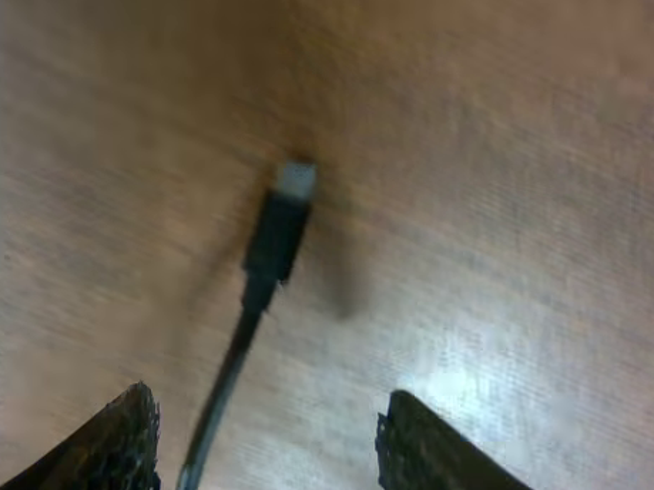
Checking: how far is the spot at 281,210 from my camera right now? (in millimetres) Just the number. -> 102
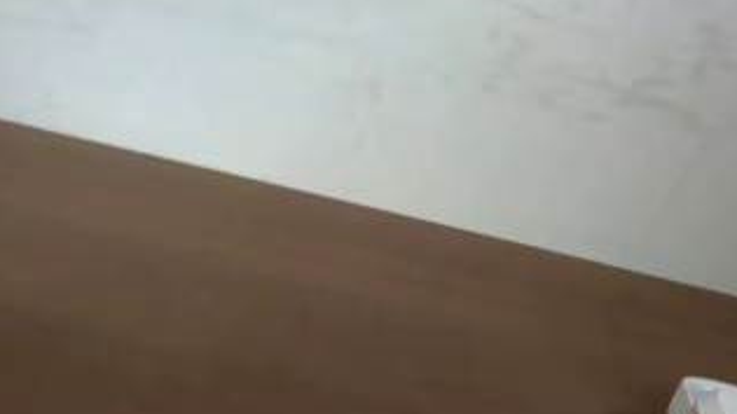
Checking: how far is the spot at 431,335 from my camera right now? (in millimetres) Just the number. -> 466
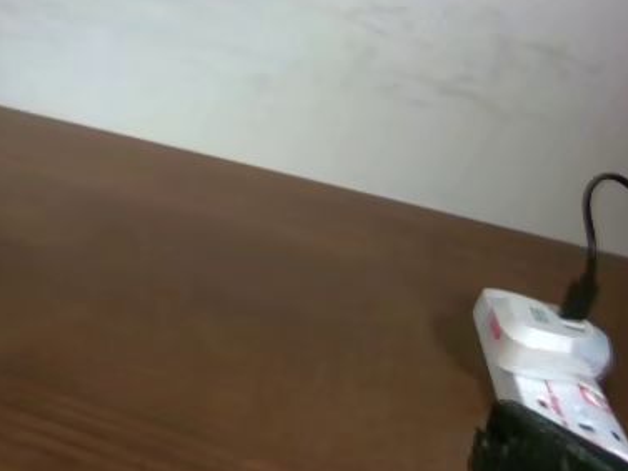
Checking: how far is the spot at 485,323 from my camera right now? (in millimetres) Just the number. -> 417
